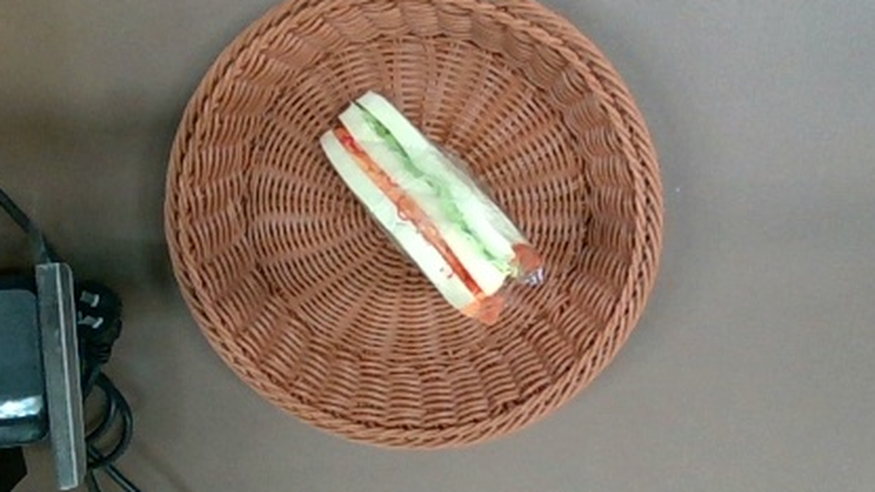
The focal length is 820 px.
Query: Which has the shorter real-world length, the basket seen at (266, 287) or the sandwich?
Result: sandwich
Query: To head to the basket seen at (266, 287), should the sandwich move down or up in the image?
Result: down
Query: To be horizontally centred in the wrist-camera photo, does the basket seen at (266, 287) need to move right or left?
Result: right
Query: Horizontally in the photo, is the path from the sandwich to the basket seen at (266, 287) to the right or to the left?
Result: left
